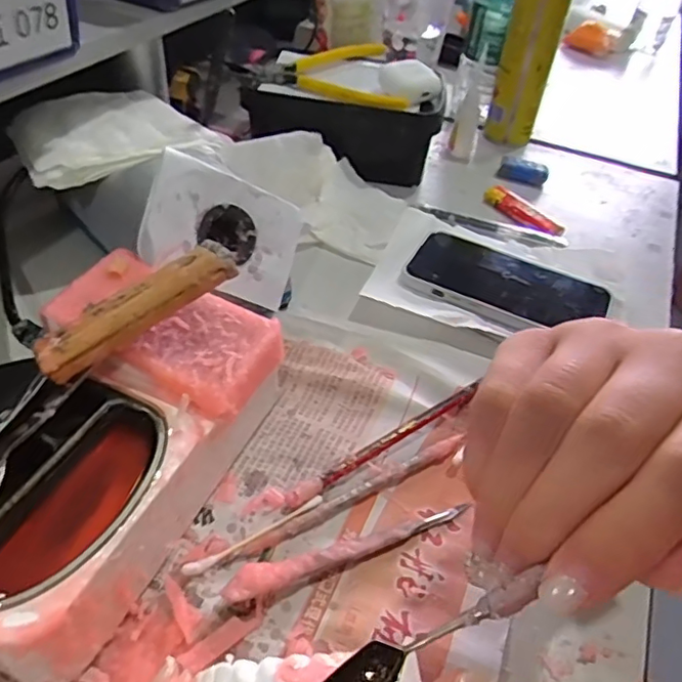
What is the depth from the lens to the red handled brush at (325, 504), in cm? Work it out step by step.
Edges: (179, 572), (472, 397)
Real size across the view ≈ 18.9 cm
Size in pixels = √((472 - 179)² + (572 - 397)²) = 341 px
Focal length ≈ 600 px
Distance from the camera = focal length · real size / size in pixels = 600 · 18.9 / 341 = 33.3 cm
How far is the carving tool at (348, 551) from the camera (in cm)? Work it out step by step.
Edges: (228, 583), (452, 520)
Real size across the view ≈ 11.5 cm
Size in pixels = √((452 - 228)² + (583 - 520)²) = 233 px
Distance from the camera = focal length · real size / size in pixels = 600 · 11.5 / 233 = 29.6 cm
